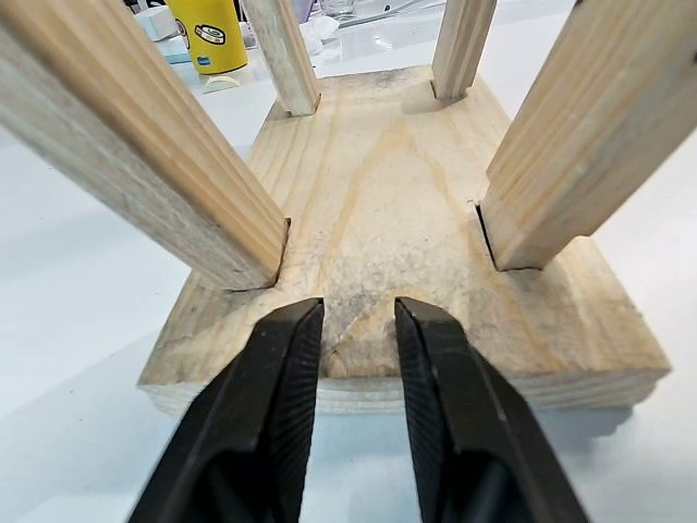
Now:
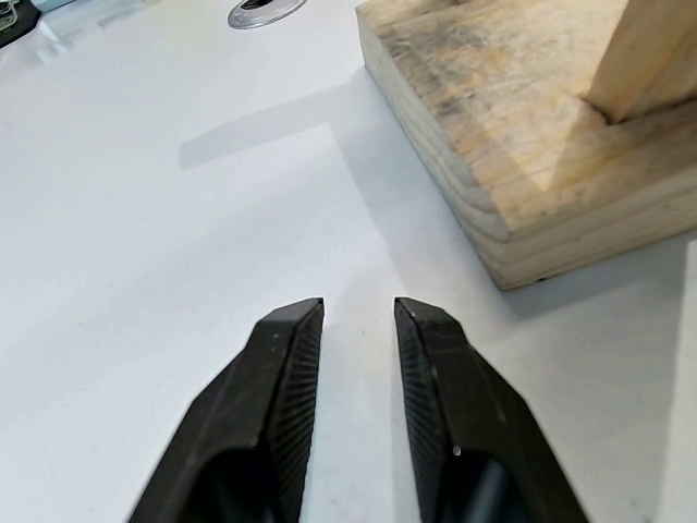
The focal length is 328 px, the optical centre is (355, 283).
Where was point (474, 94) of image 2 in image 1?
moved
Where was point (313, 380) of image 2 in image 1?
on the gripper
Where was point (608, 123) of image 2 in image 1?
moved
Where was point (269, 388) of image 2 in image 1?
on the gripper
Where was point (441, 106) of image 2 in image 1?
moved
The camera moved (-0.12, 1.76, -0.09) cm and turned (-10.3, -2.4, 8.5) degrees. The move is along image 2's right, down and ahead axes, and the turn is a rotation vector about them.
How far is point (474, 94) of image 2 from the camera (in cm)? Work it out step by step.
Same point in image 1: it moved, so can't triangulate
Estimated depth ≈ 10.7 cm
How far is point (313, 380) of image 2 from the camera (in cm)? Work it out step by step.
Same point in image 1: it moves with the camera, so can't triangulate
Estimated depth ≈ 8.5 cm
